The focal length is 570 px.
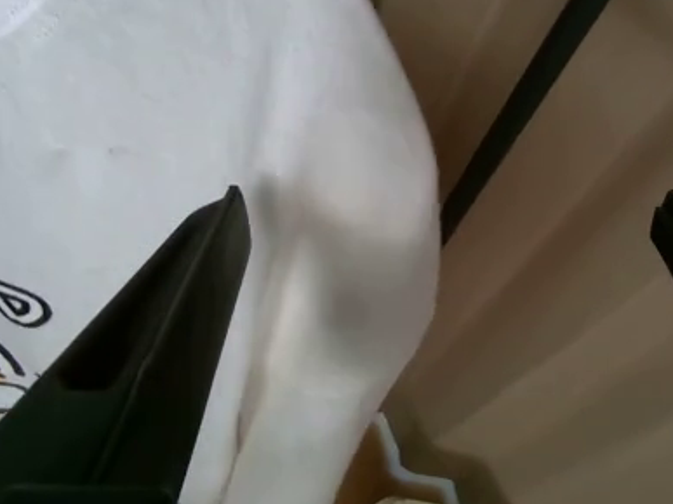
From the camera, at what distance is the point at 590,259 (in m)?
0.672

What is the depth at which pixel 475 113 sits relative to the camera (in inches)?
26.04

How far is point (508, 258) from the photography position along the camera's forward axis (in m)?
0.772

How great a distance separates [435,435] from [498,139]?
937 mm

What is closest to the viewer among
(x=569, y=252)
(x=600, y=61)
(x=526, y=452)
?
(x=600, y=61)

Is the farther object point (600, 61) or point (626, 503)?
point (626, 503)

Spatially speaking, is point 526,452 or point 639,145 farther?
point 526,452

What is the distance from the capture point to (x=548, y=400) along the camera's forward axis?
0.876 m

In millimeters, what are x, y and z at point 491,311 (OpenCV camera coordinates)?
(246, 95, 861)

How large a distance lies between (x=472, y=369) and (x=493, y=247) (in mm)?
291

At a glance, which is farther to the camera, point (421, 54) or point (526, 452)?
point (526, 452)

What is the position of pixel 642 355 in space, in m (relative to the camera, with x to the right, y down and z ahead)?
(0.407, 0.139, 0.695)

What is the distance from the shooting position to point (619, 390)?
29.98 inches

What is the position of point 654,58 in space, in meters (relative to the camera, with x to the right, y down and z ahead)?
(0.295, -0.181, 0.477)

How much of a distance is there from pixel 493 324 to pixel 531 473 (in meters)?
0.359

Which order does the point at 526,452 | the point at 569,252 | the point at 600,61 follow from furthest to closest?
the point at 526,452 → the point at 569,252 → the point at 600,61

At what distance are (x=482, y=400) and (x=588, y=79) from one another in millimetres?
643

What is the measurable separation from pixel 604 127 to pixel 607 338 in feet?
1.033

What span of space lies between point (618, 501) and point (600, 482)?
4.5 cm

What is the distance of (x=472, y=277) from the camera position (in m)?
0.843

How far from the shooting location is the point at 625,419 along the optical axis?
2.588 feet

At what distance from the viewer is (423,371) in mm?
1055

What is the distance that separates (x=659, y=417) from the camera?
2.420 feet
